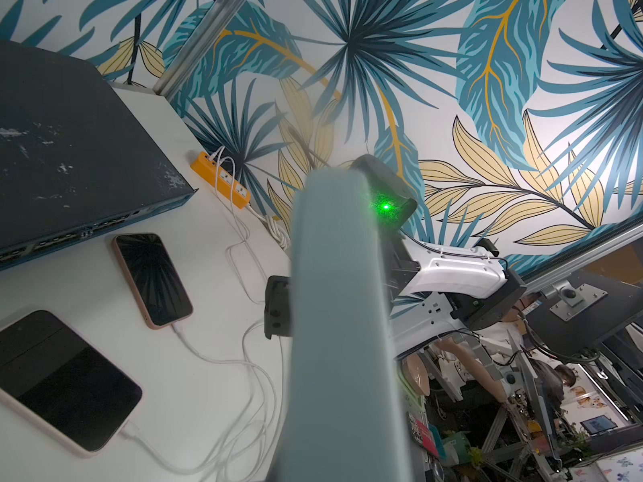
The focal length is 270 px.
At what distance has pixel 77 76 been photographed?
47.0 cm

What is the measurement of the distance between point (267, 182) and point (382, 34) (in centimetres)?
45.9

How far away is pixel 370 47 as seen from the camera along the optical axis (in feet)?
2.107

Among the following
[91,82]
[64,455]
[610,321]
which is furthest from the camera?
[610,321]

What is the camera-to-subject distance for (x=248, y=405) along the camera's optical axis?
17.73 inches

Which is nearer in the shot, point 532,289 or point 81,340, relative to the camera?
point 81,340

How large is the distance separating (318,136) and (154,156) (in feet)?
1.297

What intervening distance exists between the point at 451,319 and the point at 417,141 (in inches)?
17.00

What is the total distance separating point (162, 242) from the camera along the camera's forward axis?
0.472 meters

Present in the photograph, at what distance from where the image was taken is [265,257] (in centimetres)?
71.9

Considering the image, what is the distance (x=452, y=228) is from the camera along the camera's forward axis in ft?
2.441

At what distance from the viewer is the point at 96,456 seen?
11.20 inches

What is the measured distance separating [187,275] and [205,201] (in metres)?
0.216

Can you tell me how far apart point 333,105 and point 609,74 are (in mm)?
607

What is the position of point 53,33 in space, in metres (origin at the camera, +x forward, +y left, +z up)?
(0.468, 0.457, 0.332)

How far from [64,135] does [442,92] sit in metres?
0.731

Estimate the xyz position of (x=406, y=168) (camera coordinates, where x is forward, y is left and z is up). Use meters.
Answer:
(0.716, -0.229, 0.181)

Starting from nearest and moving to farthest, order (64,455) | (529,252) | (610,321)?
(64,455)
(610,321)
(529,252)

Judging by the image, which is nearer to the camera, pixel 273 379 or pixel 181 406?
pixel 181 406

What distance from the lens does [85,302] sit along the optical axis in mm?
347

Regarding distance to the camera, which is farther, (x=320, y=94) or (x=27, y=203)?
(x=320, y=94)

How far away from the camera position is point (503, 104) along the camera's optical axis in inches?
24.47

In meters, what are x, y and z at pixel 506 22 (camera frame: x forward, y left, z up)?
(0.571, -0.401, 0.444)
